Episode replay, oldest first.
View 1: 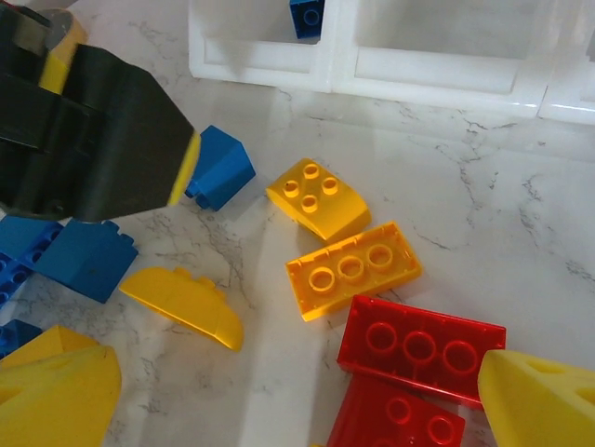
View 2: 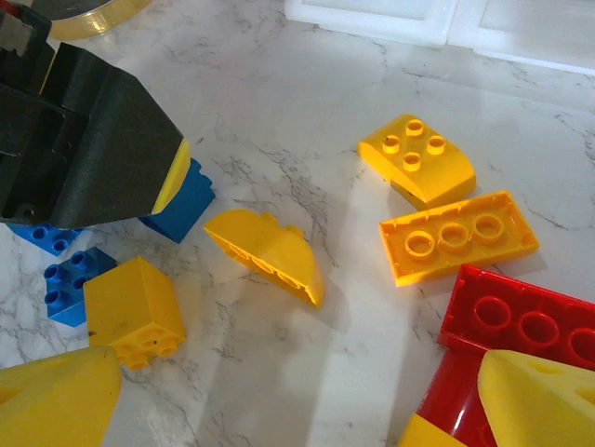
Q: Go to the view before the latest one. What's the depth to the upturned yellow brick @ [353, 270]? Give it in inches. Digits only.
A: 7
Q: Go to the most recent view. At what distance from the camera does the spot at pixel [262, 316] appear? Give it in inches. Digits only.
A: 7
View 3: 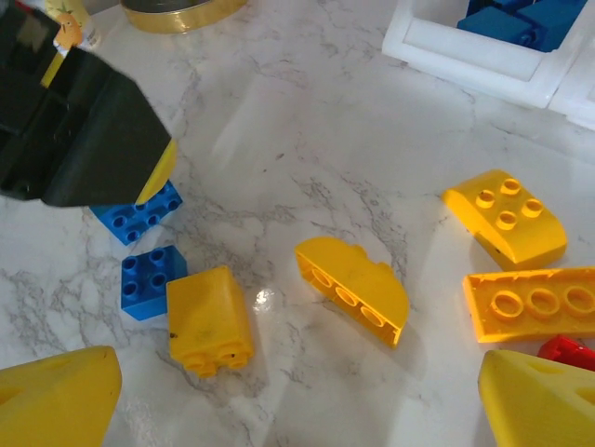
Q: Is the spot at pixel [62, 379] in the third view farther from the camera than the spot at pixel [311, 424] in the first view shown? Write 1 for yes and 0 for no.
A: 0
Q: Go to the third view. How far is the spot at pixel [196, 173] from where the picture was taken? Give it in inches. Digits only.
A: 11
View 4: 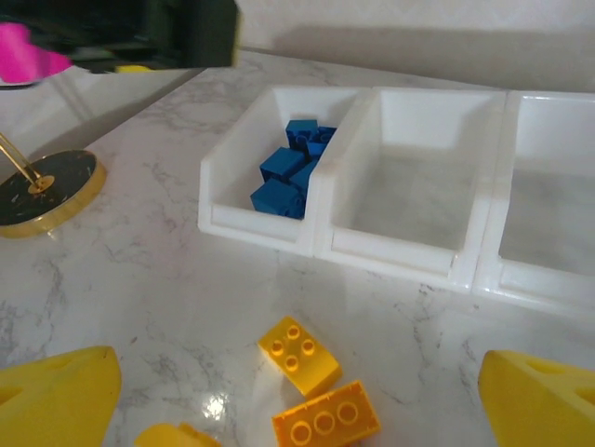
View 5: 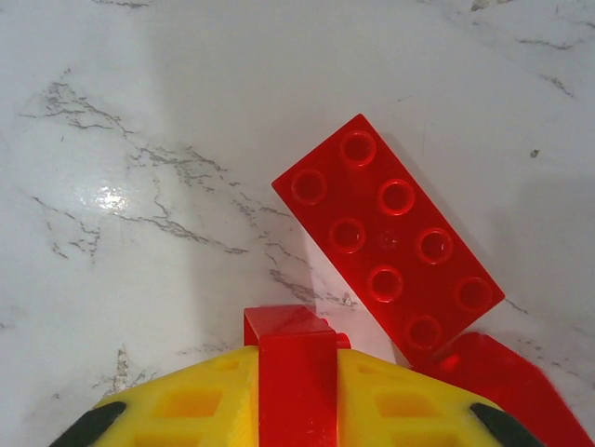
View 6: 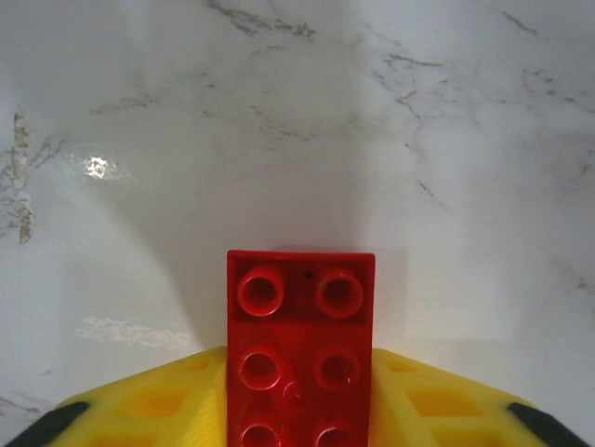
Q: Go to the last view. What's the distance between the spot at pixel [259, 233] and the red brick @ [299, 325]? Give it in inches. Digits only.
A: 1
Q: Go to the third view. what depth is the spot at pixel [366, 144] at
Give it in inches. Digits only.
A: 10
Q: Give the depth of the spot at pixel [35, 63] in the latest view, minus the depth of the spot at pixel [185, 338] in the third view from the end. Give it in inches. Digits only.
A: -8
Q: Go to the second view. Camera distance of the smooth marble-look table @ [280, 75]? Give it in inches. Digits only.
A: 11
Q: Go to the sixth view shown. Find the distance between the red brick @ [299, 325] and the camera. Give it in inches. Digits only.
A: 3
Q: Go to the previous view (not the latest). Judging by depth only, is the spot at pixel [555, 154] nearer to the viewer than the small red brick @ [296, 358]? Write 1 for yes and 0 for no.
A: 0
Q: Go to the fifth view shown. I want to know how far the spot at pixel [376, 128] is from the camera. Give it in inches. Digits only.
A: 5
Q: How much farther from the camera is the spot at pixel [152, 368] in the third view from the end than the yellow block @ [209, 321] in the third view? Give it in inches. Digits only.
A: 5
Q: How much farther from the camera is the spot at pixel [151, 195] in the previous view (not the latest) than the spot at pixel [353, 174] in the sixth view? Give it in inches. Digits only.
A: 1
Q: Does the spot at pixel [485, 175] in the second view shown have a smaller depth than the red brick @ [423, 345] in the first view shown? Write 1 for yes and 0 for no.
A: 0
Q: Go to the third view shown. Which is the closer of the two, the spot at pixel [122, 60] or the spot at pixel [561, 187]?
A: spot at pixel [561, 187]
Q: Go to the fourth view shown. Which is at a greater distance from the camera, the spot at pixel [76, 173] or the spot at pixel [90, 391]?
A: spot at pixel [76, 173]
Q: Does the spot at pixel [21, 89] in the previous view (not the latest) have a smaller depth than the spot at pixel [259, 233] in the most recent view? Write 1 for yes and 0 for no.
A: 0
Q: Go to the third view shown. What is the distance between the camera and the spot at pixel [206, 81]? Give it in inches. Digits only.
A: 13
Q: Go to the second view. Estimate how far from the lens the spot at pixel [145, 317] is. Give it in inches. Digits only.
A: 6
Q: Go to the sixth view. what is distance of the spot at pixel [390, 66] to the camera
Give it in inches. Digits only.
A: 4
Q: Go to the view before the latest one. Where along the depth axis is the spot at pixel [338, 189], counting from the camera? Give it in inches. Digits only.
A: 4
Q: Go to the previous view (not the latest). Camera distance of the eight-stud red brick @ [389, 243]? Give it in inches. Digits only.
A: 4
